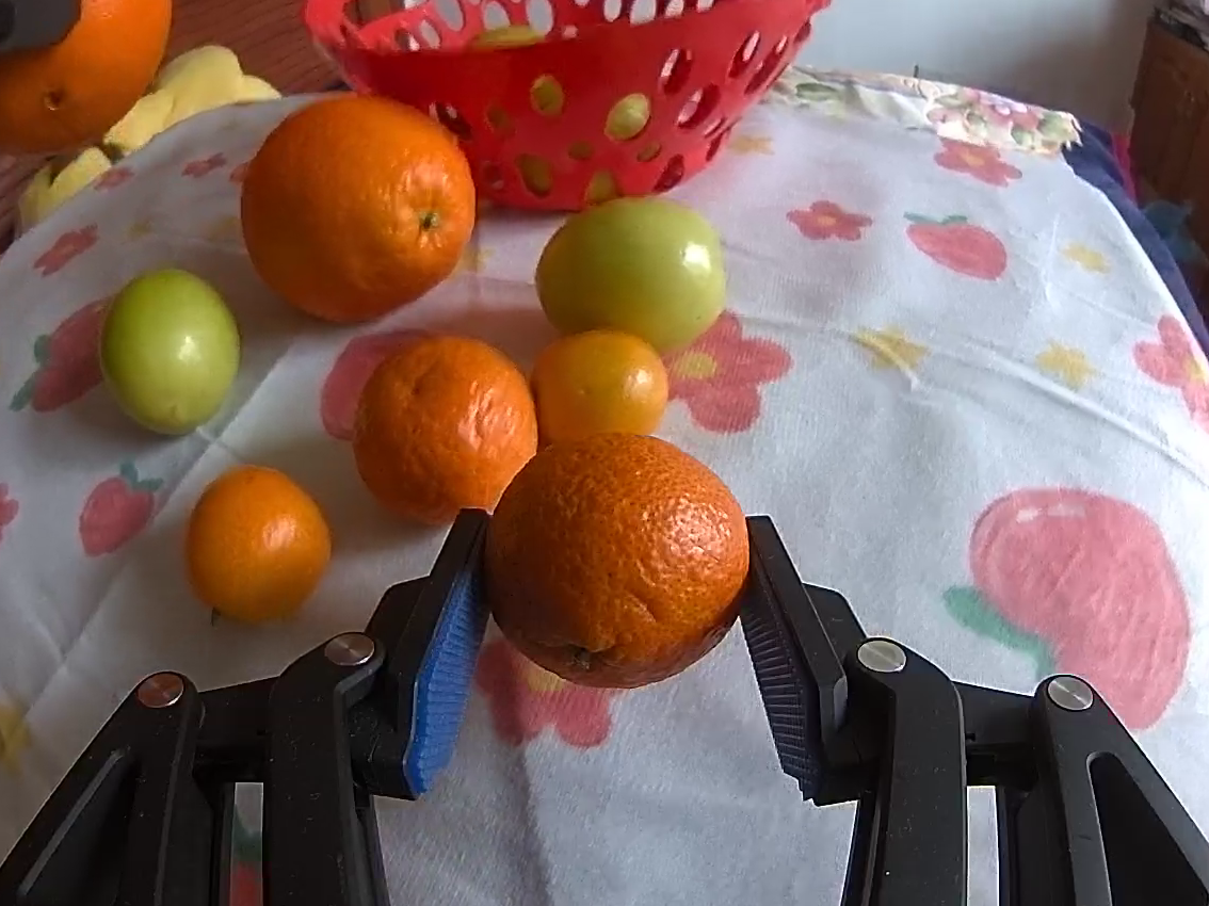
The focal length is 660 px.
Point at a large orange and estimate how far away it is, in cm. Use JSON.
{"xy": [615, 566], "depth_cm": 9.1}
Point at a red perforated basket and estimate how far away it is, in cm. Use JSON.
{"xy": [650, 61], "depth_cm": 19.1}
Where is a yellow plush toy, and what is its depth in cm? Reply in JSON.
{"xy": [200, 80], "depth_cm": 61.8}
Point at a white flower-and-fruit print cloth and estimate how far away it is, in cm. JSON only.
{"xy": [977, 417], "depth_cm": 18.2}
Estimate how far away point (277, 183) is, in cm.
17.7
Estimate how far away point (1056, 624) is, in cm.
12.8
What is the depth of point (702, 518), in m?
0.097
